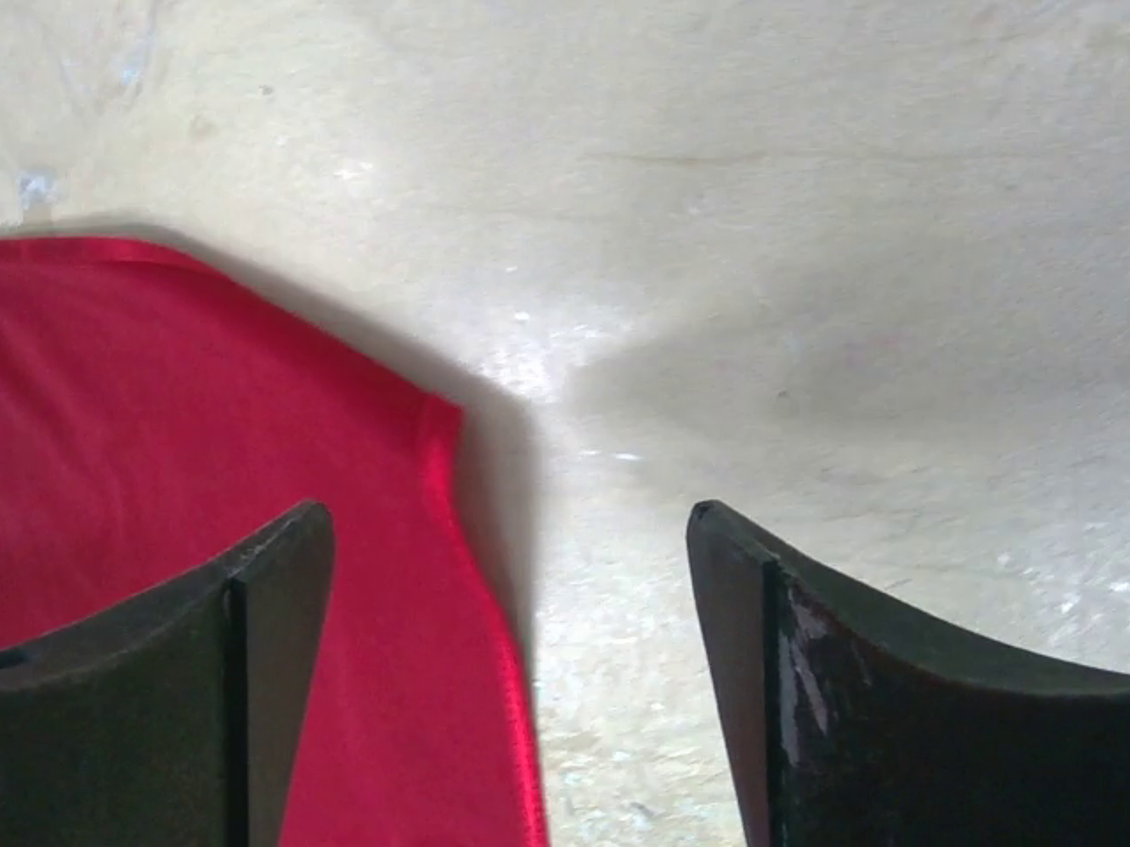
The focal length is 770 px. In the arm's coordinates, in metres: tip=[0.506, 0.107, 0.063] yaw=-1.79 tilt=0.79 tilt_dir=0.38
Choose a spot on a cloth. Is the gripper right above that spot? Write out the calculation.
Cloth: pixel (48, 413)
Going straight down, the gripper lands at: (607, 452)
Offset right in the image ≈ -0.225 m
Offset up in the image ≈ -0.016 m, after correcting for the viewing angle (in raw pixels, the point is above the landing spot)
Image right, in the arm's axes = (cos(yaw), sin(yaw)) = (cos(-1.79), sin(-1.79)) = (-0.217, -0.976)
Image up, in the arm's axes = (-sin(yaw), cos(yaw)) = (0.976, -0.217)
Move = offset right × image right + offset up × image up = -0.225 × (-0.217, -0.976) + (-0.016) × (0.976, -0.217) = (0.033, 0.223) m
New position = tip + move = (0.506, 0.107) + (0.033, 0.223) = (0.539, 0.330) m
Length of the move = √(0.033² + 0.223²) = 0.225 m
Lined up (within 0.02 m)? 0.225 ≥ 0.02, so no
